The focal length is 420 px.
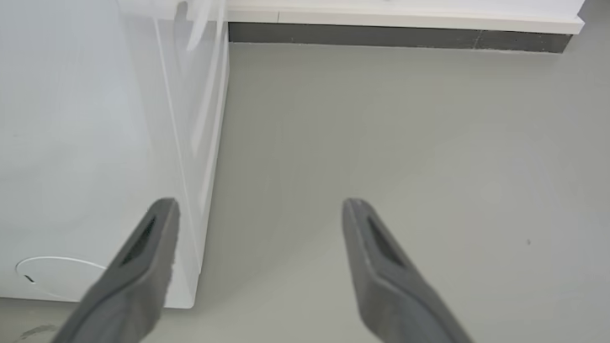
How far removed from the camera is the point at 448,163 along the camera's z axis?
0.674 m

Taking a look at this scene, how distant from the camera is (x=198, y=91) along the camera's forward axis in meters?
0.437

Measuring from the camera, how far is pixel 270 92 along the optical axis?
75.8 centimetres

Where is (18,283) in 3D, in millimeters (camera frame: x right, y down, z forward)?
(-301, 118, 391)

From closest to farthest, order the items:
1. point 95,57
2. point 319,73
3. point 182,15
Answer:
1. point 95,57
2. point 182,15
3. point 319,73

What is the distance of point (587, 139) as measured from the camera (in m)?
0.737

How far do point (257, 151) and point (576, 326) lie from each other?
0.475 meters

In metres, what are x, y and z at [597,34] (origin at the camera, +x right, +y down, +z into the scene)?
(0.638, -0.301, 0.973)

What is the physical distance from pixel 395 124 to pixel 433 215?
18.8 centimetres

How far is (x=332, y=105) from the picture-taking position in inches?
29.32

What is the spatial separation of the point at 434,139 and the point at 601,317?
12.87 inches

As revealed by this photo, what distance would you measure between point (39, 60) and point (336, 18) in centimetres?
69.2

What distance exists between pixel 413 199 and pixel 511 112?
293 millimetres

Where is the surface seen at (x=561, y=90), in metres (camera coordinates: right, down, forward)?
(0.475, -0.151, 0.824)

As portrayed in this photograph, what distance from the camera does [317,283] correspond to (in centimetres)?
51.5

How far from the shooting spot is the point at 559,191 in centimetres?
65.5

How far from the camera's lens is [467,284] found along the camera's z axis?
0.535 m

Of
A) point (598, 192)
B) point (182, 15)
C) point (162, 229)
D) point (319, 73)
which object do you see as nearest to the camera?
point (162, 229)

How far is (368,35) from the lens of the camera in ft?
2.806

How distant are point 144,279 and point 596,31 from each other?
1.170m

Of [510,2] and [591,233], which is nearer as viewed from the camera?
[591,233]

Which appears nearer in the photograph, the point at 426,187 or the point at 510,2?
the point at 426,187

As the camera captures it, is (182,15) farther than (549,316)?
No
